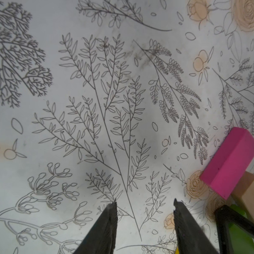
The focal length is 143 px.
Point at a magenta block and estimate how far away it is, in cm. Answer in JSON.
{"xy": [227, 162], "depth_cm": 13.0}
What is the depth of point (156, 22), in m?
0.103
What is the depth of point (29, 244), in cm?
9.8
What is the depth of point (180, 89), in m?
0.118
